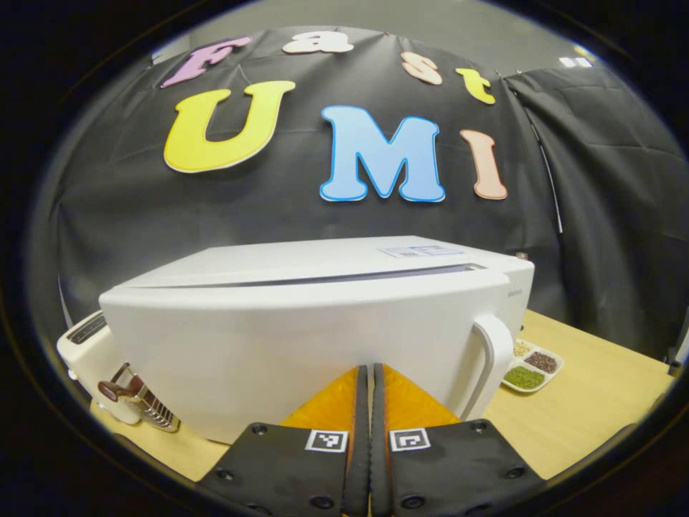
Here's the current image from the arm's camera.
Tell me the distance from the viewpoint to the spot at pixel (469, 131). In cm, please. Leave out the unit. 62.0
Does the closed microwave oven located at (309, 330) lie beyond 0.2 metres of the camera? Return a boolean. false
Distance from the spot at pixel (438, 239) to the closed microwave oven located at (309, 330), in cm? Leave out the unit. 56.9
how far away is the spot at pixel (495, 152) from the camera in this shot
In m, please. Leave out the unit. 0.654
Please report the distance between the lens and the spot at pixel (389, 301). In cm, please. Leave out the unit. 13.0
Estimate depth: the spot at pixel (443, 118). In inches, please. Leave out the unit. 23.3
